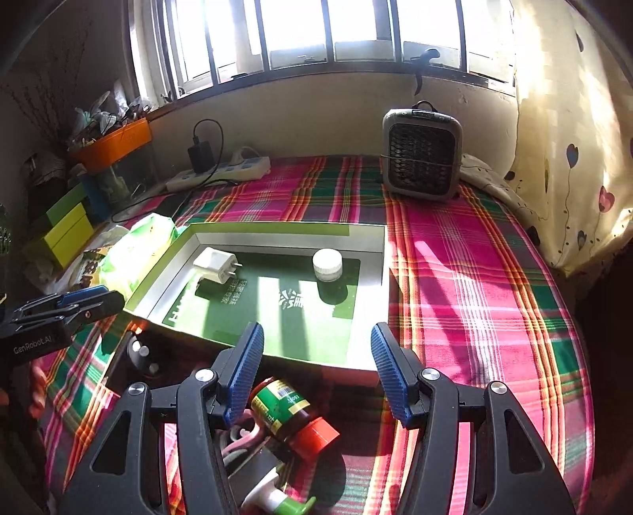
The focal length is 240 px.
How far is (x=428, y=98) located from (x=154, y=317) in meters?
0.581

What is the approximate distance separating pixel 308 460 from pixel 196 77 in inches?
32.92

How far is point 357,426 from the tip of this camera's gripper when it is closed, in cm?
7.7

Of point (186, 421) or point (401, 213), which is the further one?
point (401, 213)

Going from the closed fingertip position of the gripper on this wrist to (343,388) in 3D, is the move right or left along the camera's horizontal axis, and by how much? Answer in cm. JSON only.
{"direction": "right", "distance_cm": 1.9}

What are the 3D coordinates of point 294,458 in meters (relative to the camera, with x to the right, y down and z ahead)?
(-0.014, 0.127, 0.123)

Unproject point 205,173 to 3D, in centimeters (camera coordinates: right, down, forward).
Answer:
(-24.5, -20.5, 47.8)

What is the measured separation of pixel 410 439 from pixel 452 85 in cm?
56.3

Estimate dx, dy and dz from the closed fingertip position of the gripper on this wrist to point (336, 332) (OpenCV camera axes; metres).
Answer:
(0.017, 0.017, 0.064)

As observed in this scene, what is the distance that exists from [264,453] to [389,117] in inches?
15.40

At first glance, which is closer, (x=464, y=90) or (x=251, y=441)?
(x=251, y=441)

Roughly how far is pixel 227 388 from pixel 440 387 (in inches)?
2.89

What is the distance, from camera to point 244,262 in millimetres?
268

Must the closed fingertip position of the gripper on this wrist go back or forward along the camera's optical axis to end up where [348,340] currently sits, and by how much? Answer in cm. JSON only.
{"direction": "forward", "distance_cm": 5.6}

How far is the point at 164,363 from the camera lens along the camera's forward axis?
0.175 m

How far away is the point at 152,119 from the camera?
0.489 metres

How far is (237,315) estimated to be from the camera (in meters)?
0.215

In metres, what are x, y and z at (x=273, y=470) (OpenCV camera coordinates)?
(-0.026, 0.128, 0.111)

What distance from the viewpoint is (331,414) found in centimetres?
14.5

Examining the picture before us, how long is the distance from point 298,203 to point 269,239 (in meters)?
0.110

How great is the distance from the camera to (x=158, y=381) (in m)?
0.168

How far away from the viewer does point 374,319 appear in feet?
0.646

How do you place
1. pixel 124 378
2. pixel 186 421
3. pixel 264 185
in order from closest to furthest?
pixel 186 421 < pixel 124 378 < pixel 264 185

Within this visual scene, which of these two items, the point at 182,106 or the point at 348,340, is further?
the point at 182,106

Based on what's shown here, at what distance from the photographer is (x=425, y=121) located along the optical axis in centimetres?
25.8

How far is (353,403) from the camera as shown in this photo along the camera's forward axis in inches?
5.86

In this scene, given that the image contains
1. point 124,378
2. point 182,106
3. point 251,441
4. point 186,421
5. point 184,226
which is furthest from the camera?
point 182,106
